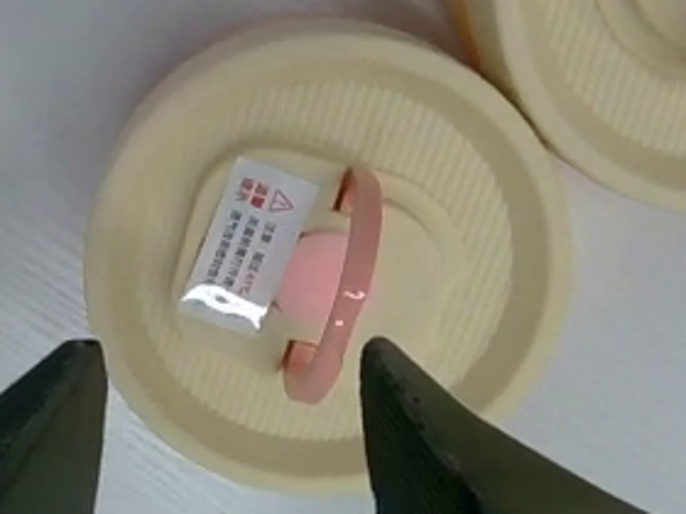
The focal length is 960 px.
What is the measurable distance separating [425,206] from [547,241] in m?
0.030

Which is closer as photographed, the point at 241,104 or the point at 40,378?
the point at 40,378

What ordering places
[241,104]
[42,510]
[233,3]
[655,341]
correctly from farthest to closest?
1. [655,341]
2. [233,3]
3. [241,104]
4. [42,510]

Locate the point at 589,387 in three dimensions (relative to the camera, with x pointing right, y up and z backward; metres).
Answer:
(0.077, -0.042, -0.317)

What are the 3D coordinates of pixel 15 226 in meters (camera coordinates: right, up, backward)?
(-0.099, 0.009, -0.279)

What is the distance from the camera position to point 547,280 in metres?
0.234

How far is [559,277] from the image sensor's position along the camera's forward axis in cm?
23.3

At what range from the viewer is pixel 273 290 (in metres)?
0.225

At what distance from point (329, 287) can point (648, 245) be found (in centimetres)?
12.1

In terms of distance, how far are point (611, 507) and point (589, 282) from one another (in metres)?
0.224

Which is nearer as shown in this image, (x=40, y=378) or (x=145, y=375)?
(x=40, y=378)

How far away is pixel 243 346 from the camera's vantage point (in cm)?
23.2

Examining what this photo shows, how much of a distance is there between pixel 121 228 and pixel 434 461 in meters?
0.140

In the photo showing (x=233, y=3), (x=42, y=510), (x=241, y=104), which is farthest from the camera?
(x=233, y=3)

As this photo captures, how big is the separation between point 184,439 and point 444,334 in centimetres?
6.9

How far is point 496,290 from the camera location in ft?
0.776

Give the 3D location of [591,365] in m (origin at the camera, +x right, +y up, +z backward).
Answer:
(0.077, -0.034, -0.314)

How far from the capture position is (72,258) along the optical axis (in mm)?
284

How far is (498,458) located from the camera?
9.8 cm

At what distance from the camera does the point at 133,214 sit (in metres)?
0.219

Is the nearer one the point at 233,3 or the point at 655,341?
the point at 233,3

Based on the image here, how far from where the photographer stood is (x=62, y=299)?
0.289 metres

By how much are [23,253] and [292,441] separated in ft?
0.339
